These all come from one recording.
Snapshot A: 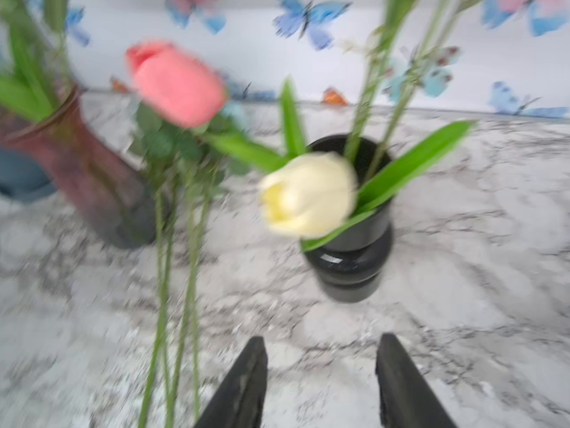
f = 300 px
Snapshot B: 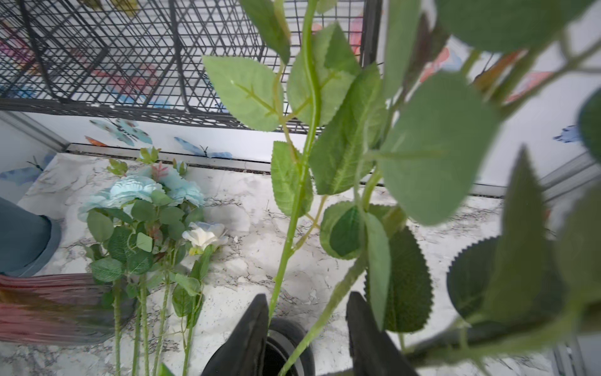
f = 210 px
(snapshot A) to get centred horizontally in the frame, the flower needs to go right.
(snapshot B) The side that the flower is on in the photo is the left.
